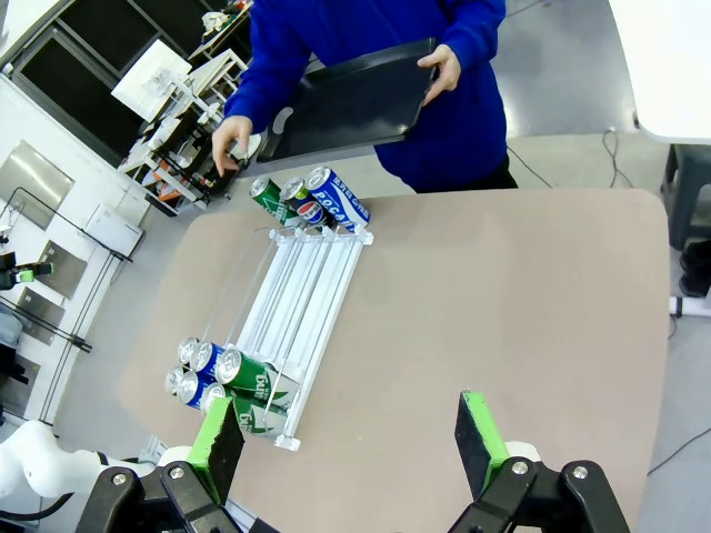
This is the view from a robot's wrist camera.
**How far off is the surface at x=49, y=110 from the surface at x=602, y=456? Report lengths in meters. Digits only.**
4.822

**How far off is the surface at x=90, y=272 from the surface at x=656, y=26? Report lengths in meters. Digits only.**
4.713

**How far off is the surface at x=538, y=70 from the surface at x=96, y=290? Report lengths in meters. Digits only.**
4.472

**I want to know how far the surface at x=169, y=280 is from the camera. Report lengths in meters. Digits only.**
1.072

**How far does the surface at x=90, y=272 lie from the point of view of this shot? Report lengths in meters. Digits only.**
3.687

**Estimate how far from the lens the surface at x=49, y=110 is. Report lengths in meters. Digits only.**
3.086

